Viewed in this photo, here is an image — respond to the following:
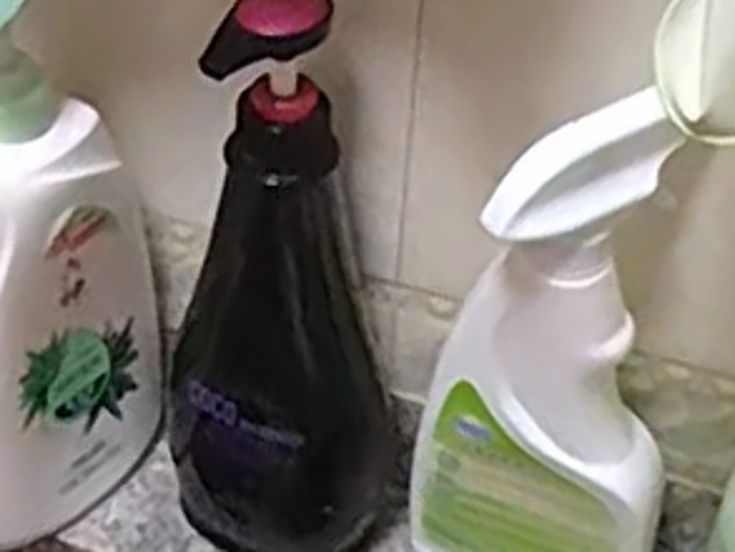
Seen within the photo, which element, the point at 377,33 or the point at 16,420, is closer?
the point at 377,33

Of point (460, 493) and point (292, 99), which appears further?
point (460, 493)

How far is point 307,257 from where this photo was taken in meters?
0.60

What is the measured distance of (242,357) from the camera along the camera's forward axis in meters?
0.63

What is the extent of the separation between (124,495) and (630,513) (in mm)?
244

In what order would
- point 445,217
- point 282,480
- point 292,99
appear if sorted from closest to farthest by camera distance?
1. point 292,99
2. point 445,217
3. point 282,480

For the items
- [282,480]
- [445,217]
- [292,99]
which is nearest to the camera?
[292,99]

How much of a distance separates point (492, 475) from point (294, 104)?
0.17 metres

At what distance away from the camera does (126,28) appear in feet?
1.92

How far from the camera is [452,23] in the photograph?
1.756 ft

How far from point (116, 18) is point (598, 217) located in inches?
8.58

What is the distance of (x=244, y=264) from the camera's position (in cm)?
60.0

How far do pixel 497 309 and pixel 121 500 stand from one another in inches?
9.71

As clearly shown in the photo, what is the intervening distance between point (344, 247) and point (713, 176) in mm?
152

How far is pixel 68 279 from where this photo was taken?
594 millimetres

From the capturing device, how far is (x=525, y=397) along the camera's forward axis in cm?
55.0

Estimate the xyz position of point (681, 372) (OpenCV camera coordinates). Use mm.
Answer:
(126, 39, 601)

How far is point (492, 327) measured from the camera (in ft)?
1.77

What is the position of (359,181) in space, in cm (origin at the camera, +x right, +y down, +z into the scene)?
(-0.3, -3.8, 59.6)

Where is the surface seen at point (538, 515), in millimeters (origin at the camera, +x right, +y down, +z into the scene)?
(69, 97, 601)

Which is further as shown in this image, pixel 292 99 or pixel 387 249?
pixel 387 249

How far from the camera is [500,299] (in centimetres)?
52.8
